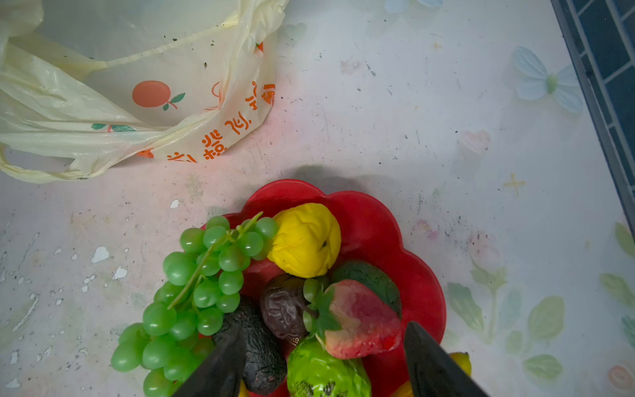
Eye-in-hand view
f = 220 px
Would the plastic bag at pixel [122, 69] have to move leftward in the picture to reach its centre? no
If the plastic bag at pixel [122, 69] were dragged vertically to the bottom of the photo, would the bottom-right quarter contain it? no
